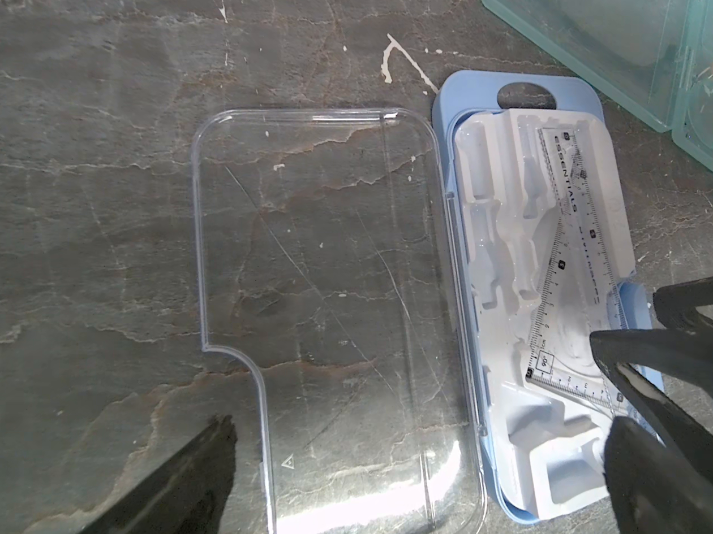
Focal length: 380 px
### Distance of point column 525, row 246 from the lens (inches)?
Approx. 6.7 inches

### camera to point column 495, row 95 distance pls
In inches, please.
Approx. 7.1 inches

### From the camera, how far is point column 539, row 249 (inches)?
Approx. 6.7 inches

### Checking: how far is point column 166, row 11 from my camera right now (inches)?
Approx. 6.6 inches

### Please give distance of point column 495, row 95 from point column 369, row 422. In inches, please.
Approx. 6.2 inches

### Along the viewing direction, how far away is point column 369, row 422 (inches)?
Approx. 6.7 inches

